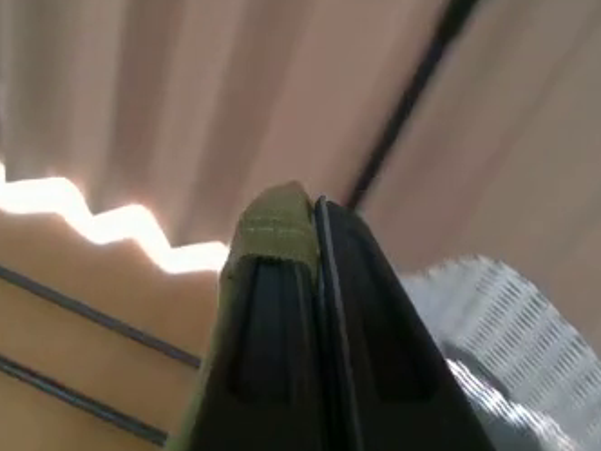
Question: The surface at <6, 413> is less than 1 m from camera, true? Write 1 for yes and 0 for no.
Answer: 1

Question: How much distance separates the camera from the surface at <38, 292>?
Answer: The camera depth at the surface at <38, 292> is 0.938 m.

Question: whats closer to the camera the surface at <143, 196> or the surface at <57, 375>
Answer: From the camera's viewpoint, the closer of the surface at <143, 196> and the surface at <57, 375> is the surface at <57, 375>.

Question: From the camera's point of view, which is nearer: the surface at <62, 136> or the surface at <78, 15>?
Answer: For the surface at <62, 136> versus the surface at <78, 15>, closer to the camera is the surface at <78, 15>.

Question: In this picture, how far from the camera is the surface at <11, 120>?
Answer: The surface at <11, 120> appears at a camera distance of 1.010 m.

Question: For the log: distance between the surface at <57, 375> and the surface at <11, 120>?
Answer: The surface at <57, 375> and the surface at <11, 120> sit about 0.460 m from each other.

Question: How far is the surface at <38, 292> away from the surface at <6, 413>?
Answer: The segment joining the surface at <38, 292> and the surface at <6, 413> has a length of 0.212 m.

